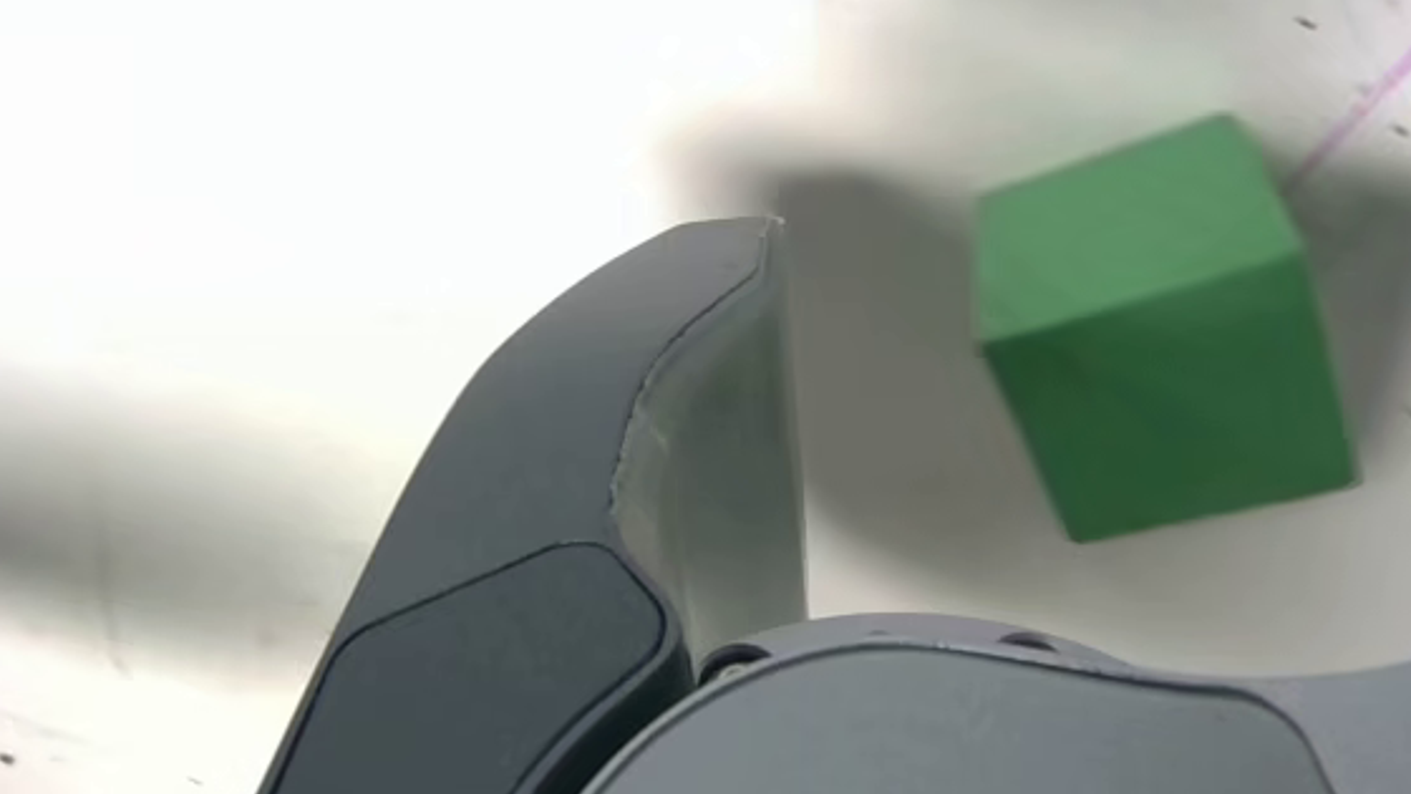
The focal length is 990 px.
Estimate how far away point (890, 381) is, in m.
0.183
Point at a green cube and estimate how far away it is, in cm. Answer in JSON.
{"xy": [1145, 298], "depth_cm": 12.0}
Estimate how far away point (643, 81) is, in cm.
15.6
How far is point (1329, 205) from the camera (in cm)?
14.9
